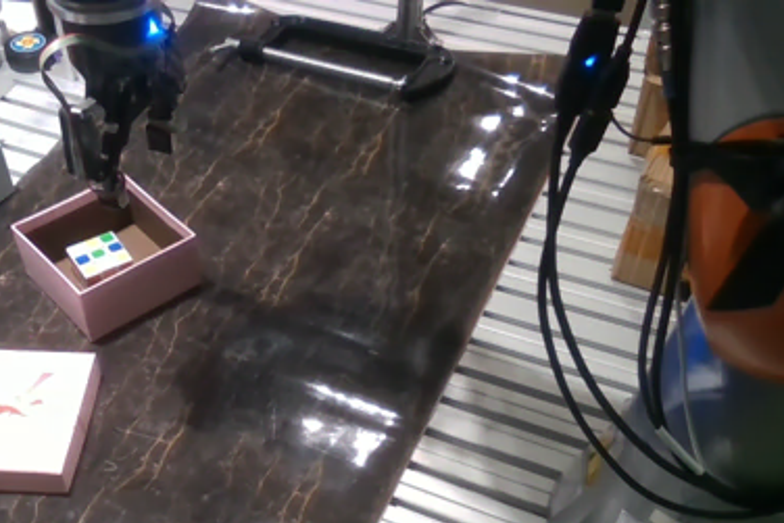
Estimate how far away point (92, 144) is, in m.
0.743
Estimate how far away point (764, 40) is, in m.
0.453
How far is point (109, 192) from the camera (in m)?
0.796
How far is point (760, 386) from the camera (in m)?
0.512
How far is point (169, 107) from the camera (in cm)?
83.0
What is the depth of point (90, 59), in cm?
71.9
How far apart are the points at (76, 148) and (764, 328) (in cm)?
49.9
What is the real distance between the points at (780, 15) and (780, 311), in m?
0.142
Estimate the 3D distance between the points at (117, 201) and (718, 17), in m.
0.482
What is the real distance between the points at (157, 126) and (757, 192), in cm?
52.0
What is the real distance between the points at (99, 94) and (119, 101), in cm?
2.4
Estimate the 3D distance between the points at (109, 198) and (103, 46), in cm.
13.2
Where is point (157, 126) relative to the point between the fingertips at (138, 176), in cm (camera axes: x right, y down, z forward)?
1.6, -4.5, 0.6
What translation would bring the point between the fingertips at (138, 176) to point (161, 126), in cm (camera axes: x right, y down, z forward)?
2.0, -4.5, 0.4
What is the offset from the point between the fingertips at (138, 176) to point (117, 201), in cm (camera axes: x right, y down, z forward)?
-1.2, 2.9, -3.9
